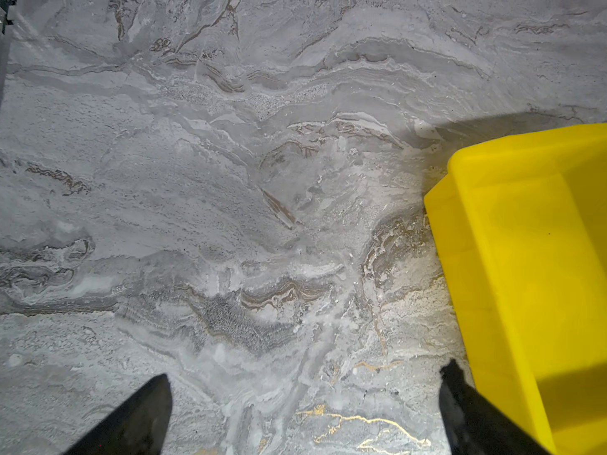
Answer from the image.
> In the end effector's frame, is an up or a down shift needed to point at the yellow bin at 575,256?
Move down.
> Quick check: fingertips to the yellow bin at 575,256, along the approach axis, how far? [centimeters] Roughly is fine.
About 18 centimeters, forward only.
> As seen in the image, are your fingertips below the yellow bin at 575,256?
Yes.
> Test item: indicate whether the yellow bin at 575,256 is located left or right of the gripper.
The yellow bin at 575,256? right.
